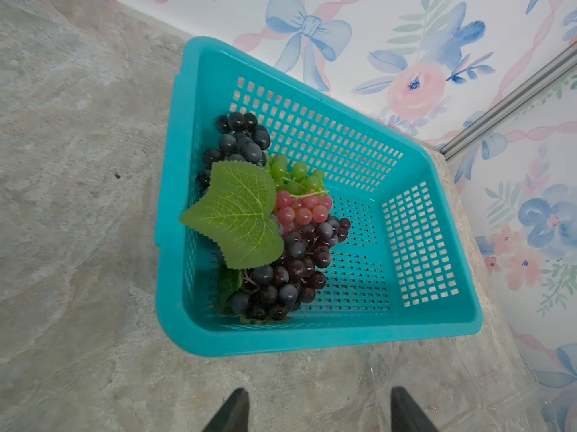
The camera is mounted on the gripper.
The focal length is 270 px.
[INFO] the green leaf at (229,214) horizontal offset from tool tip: left: 0.064m
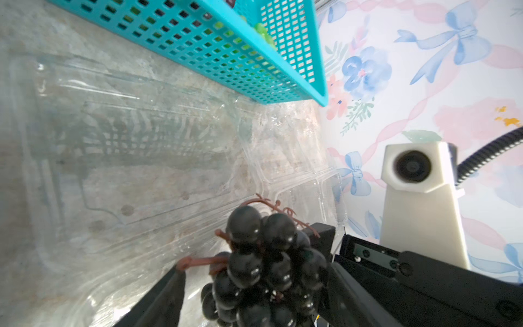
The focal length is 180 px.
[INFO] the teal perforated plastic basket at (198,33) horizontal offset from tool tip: left: 0.046m
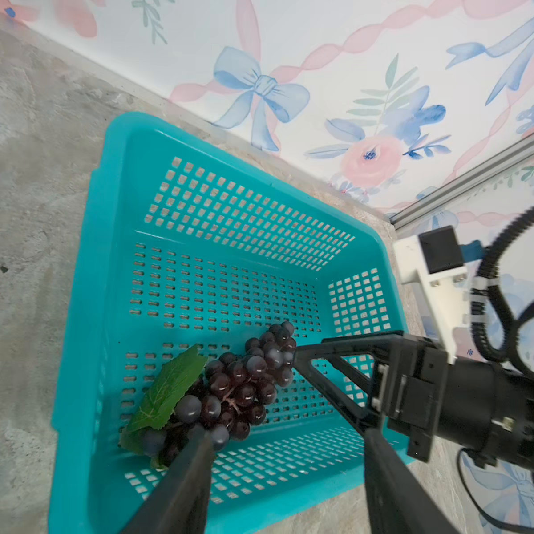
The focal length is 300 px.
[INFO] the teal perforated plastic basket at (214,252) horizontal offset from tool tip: left: 0.087m
